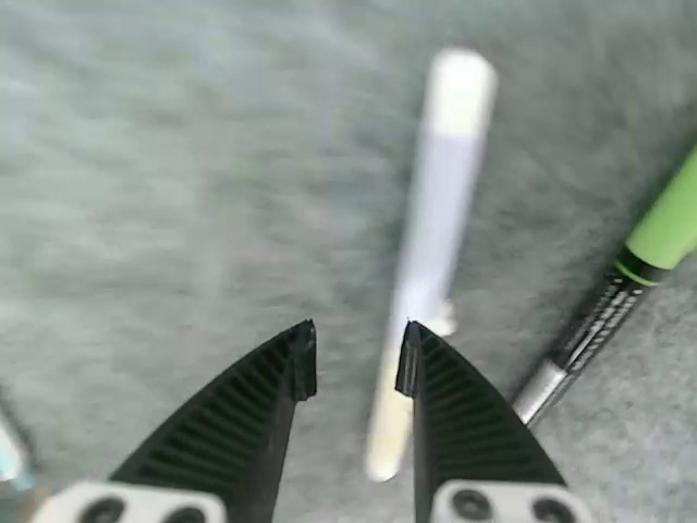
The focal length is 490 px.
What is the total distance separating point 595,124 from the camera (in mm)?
115

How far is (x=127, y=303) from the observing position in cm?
16.2

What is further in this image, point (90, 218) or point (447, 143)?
point (90, 218)

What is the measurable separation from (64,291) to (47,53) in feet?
0.250

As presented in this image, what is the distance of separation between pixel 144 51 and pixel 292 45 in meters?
0.037

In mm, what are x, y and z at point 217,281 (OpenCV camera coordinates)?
(-44, 6, 153)

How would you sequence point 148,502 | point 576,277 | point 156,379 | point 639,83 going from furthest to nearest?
point 156,379
point 576,277
point 639,83
point 148,502

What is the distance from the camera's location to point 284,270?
14.8 cm

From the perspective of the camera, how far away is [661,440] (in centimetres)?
16.9

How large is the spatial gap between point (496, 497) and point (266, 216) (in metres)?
0.093

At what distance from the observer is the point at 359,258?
14.2 cm

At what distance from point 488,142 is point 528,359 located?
0.073 meters

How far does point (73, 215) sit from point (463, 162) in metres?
0.113

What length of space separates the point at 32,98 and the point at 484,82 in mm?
115

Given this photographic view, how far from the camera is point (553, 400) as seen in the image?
0.161 metres

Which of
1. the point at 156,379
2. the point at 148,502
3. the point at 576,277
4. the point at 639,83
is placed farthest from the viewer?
the point at 156,379

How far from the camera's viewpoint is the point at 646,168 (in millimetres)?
120

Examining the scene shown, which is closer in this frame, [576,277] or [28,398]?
[576,277]

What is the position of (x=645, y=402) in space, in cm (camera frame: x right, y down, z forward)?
(9.3, 4.6, 16.0)

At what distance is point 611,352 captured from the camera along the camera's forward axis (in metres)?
0.151

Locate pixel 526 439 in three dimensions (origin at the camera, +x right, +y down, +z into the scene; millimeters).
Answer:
(30, 32, 89)

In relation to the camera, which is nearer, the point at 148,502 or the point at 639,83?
the point at 148,502

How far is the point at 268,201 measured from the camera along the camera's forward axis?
0.446 ft
